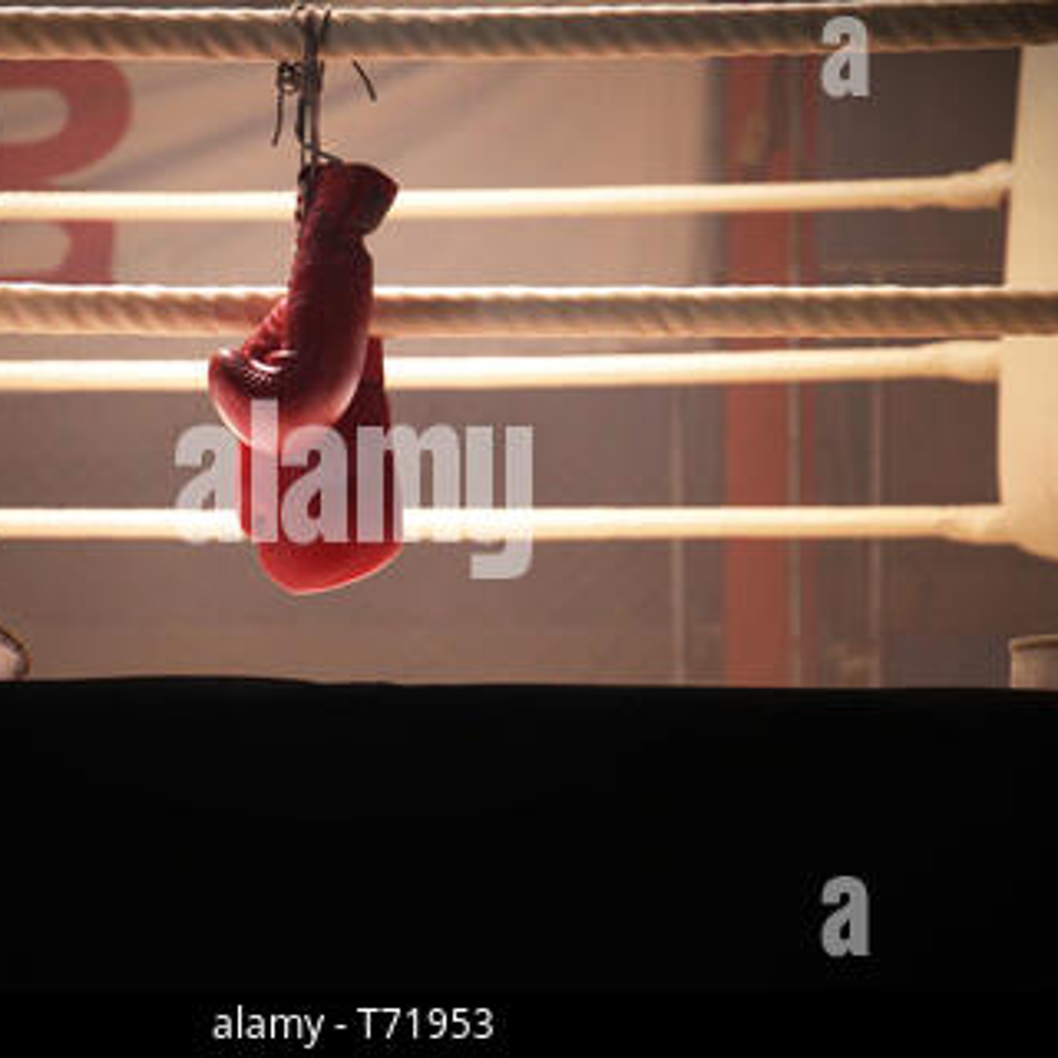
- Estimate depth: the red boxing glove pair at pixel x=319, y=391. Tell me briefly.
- I'd estimate 251 centimeters.
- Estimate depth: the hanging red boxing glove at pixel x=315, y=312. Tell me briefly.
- I'd estimate 252 centimeters.
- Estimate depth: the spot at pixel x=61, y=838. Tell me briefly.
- I'd estimate 207 centimeters.
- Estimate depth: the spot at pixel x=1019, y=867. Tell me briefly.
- I'd estimate 208 centimeters.
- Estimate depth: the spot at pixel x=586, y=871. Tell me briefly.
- I'd estimate 207 centimeters.
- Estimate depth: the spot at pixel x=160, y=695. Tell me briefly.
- I'd estimate 210 centimeters.
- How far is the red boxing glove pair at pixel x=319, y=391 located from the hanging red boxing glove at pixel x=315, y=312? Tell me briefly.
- Around 9 centimeters, point to point.
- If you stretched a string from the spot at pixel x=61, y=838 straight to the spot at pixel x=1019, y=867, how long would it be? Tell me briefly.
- The distance is about 88 centimeters.
